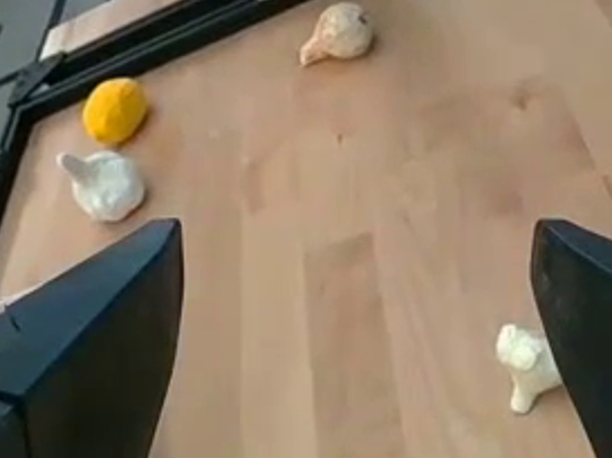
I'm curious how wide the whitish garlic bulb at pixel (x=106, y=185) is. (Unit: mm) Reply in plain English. Measured across, the whitish garlic bulb at pixel (x=106, y=185) comes to 50 millimeters.
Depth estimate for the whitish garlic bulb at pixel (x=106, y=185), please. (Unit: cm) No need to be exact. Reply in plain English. The estimated depth of the whitish garlic bulb at pixel (x=106, y=185) from the camera is 57 centimeters.
